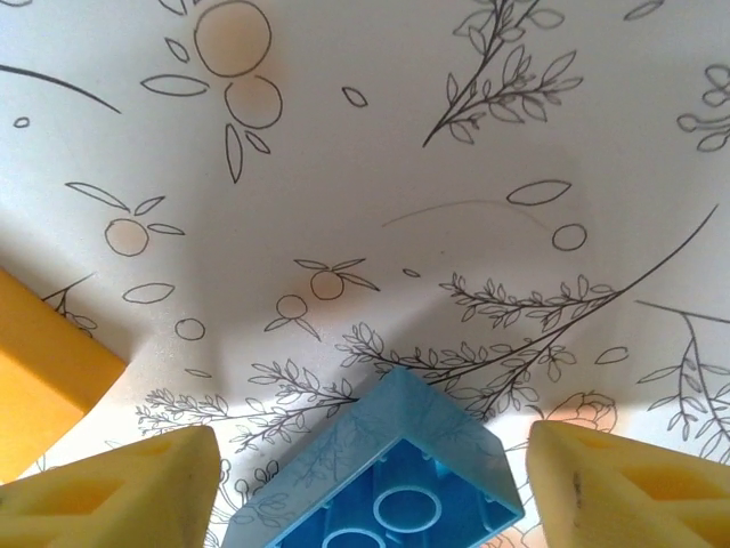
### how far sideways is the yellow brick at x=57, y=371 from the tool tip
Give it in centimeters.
6.2 cm to the left.

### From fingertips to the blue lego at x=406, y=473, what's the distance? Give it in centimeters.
1.2 cm.

